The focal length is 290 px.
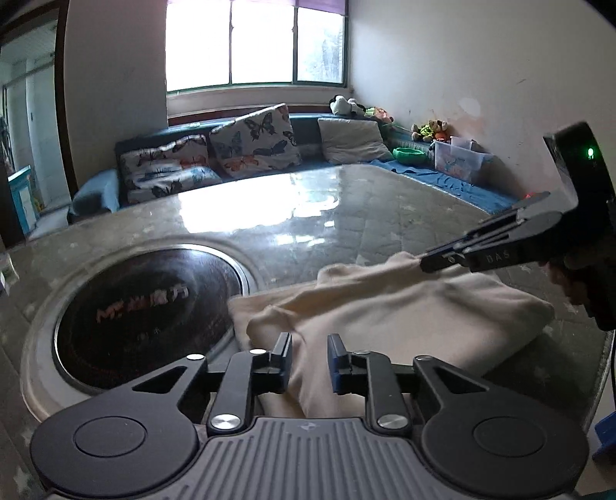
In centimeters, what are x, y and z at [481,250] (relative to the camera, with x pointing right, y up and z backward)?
(13.0, 1.6, -18.4)

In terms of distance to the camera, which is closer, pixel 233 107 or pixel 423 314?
pixel 423 314

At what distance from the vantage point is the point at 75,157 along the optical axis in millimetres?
1408

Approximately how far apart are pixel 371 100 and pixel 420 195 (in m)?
2.719

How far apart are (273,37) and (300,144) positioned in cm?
141.7

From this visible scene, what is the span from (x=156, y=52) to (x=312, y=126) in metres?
1.389

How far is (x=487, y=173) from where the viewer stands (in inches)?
69.07

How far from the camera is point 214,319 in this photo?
0.252 metres

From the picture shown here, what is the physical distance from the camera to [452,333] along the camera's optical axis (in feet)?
0.643

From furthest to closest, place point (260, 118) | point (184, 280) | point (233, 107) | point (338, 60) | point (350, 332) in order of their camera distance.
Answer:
1. point (338, 60)
2. point (233, 107)
3. point (260, 118)
4. point (184, 280)
5. point (350, 332)

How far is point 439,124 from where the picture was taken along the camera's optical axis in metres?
1.972

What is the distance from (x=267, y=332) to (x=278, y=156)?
1957 millimetres

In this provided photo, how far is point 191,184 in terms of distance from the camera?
154.2 centimetres

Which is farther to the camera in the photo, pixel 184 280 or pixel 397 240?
pixel 397 240

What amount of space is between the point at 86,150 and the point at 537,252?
230.8 cm

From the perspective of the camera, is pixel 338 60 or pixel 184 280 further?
pixel 338 60

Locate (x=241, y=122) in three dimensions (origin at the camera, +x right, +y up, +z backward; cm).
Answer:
(-45.5, 105.1, -176.5)

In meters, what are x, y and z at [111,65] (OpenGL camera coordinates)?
(-1.337, 1.417, -1.199)

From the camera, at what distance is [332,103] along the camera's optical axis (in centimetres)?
228.5

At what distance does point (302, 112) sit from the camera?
7.842ft

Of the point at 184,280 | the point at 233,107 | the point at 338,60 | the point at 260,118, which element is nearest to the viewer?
the point at 184,280

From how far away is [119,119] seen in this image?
4.802 feet

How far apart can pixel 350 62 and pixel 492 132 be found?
1.906m
